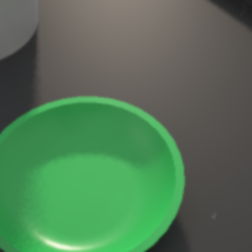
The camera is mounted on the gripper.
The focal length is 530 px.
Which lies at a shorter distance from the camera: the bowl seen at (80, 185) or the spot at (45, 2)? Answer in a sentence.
Depth-wise, of the bowl seen at (80, 185) and the spot at (45, 2), the nearer is the bowl seen at (80, 185).
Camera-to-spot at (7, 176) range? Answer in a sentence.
The spot at (7, 176) is at a depth of 20.1 centimetres.
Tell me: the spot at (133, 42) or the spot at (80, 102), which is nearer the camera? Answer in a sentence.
In the comparison between the spot at (133, 42) and the spot at (80, 102), the closer to the camera is the spot at (80, 102).
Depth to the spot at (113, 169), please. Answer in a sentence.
The camera is separated from the spot at (113, 169) by 20.6 centimetres.
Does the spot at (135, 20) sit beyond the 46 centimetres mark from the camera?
No.
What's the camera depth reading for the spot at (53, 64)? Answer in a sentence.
From the viewpoint of this photo, the spot at (53, 64) is 24.8 centimetres away.
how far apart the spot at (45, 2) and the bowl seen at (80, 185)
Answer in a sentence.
A straight line from the spot at (45, 2) to the bowl seen at (80, 185) would be 11.8 centimetres long.
